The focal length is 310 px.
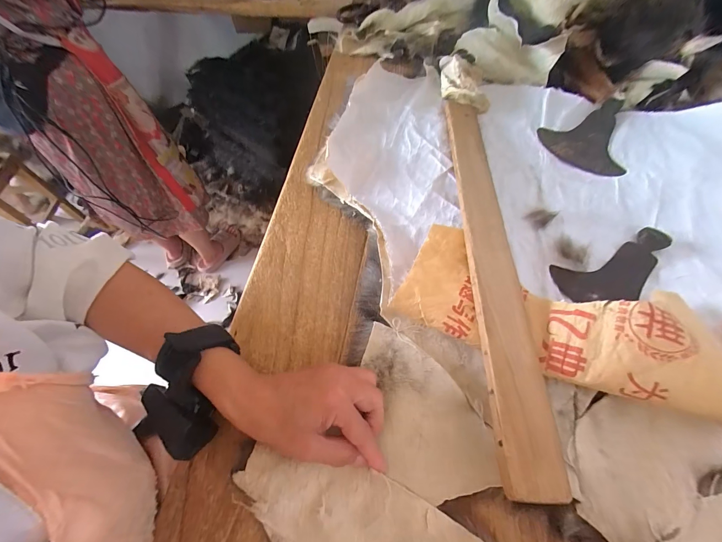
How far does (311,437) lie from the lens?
0.220 metres

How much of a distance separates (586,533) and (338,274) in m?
0.299

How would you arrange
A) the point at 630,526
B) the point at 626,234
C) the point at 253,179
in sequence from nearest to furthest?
the point at 630,526
the point at 626,234
the point at 253,179

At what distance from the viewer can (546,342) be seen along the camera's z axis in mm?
273

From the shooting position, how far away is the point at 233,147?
139.9 cm

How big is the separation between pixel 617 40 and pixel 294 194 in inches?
24.02

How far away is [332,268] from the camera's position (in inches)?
14.12

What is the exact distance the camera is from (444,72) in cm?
52.0

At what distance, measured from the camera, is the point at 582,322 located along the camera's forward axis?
26.8cm

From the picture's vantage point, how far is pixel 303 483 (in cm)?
23.7

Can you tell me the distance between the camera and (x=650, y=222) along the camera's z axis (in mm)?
388

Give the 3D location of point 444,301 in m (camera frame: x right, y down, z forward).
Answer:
(0.078, 0.029, 0.292)

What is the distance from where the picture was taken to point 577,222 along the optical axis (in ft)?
1.225

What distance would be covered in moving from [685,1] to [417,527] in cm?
78.6

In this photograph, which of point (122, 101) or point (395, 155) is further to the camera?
point (122, 101)

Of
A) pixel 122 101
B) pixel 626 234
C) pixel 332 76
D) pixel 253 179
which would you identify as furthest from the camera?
pixel 253 179

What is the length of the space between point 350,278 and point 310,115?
305mm

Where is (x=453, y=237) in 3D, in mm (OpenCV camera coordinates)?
(102, -37, 340)

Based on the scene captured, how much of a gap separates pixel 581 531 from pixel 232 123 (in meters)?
1.493

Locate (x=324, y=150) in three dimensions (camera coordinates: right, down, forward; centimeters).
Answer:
(-5.5, -17.9, 46.0)

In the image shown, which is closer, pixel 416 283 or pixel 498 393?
pixel 498 393

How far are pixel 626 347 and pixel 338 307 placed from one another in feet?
0.819
